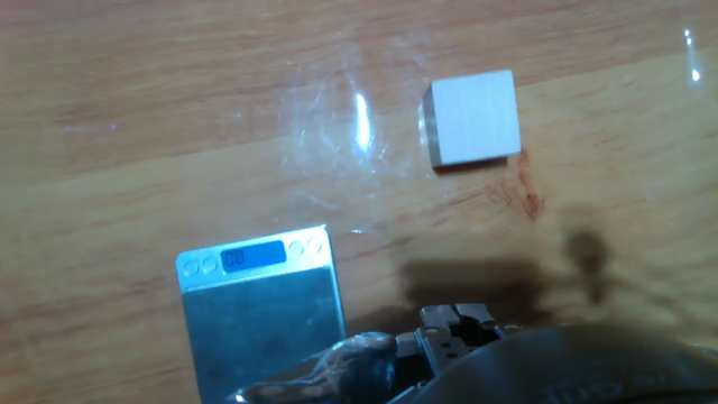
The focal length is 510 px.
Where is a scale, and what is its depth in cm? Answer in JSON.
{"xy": [258, 284], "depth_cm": 34.6}
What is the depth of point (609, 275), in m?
0.357
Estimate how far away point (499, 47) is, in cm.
35.5
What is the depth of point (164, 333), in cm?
36.1
